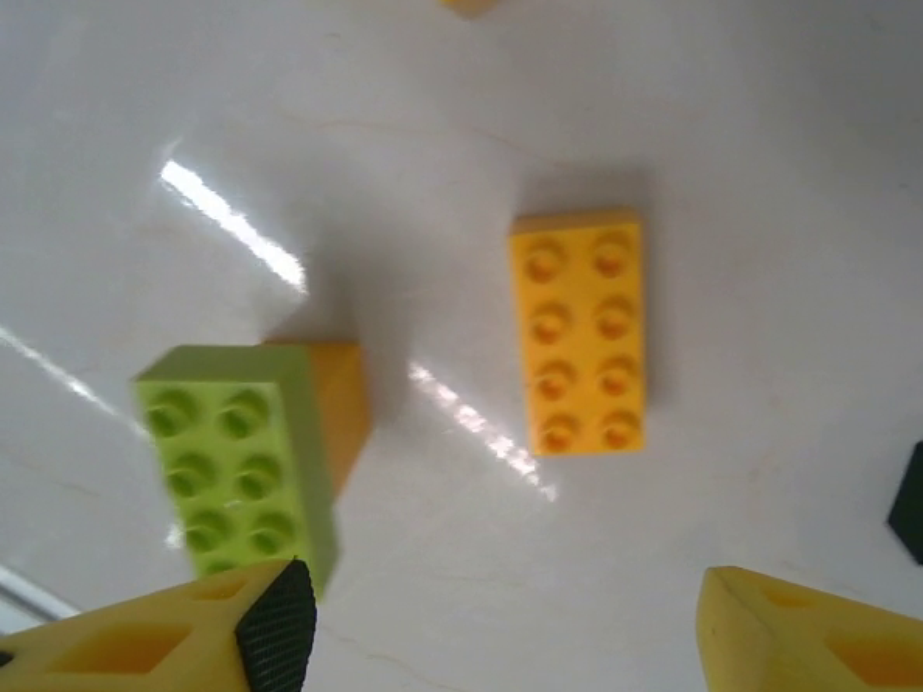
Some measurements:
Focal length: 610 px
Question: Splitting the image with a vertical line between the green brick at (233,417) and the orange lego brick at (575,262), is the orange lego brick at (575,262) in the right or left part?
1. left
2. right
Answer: 2. right

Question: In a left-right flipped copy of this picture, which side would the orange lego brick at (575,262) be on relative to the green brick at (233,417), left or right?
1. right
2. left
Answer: 2. left

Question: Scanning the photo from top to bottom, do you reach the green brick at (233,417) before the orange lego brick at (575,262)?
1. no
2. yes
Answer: 1. no

